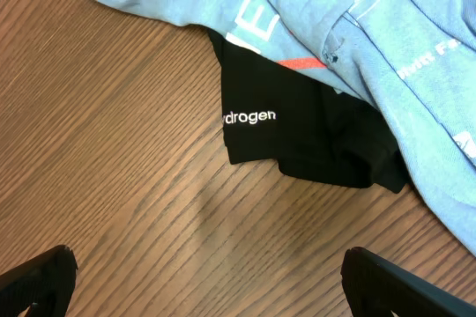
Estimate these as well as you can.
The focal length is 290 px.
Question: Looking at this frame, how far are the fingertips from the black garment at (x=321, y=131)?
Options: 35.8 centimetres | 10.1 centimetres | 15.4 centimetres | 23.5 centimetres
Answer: 15.4 centimetres

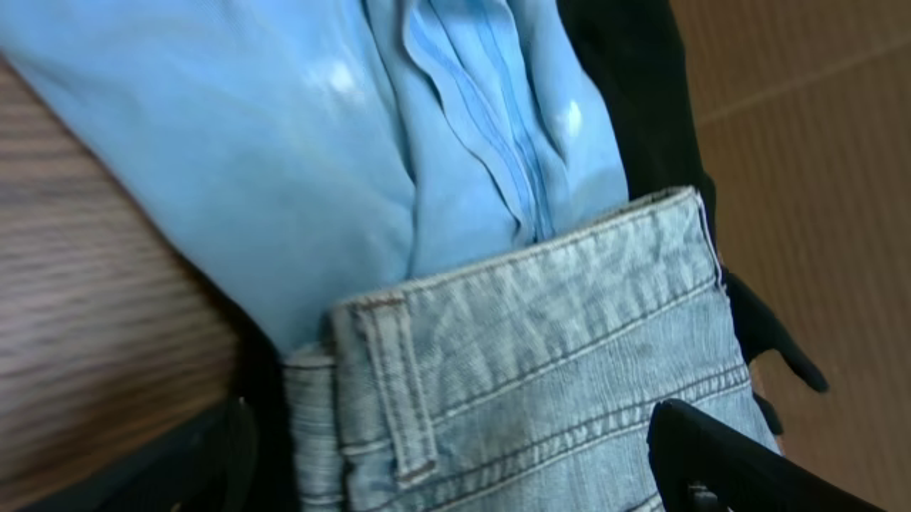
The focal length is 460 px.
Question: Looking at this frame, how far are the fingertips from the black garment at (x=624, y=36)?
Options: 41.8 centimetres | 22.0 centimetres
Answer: 22.0 centimetres

